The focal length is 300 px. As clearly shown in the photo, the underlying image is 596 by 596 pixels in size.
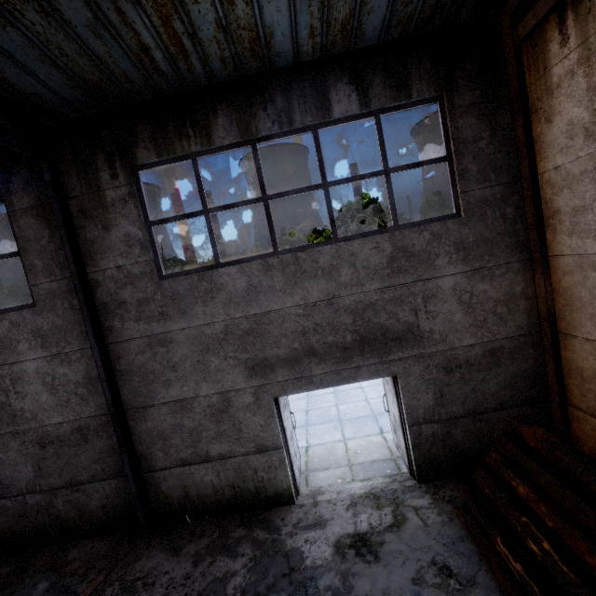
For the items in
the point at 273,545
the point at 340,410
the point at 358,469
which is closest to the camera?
the point at 273,545

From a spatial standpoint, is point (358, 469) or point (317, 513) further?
point (358, 469)

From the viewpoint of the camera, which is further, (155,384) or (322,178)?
(155,384)

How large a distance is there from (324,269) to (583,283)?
13.0 ft

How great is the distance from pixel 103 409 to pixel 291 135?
623 cm

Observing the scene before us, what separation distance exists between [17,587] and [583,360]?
412 inches

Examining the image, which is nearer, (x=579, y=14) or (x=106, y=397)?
(x=579, y=14)

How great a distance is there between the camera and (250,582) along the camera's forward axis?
4.53 meters

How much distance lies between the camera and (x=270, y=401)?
5.67 metres

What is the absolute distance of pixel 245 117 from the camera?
203 inches

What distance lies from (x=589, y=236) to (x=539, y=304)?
1.42m

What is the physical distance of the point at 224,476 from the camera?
230 inches

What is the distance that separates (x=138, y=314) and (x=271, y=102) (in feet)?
14.7

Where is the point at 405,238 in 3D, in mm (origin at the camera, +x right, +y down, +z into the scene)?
(1908, -1049, 5285)

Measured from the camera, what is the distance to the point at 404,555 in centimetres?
446

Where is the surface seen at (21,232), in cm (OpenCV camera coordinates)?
(-509, -121, 550)

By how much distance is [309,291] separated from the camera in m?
5.43

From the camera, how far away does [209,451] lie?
5.81 metres

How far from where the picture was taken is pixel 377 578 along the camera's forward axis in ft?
13.8

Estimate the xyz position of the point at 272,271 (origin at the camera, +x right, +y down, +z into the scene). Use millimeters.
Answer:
(-466, -483, 5418)

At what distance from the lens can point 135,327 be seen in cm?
561

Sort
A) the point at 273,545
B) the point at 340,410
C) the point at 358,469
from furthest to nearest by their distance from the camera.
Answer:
the point at 340,410
the point at 358,469
the point at 273,545

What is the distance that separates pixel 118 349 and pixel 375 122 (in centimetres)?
625
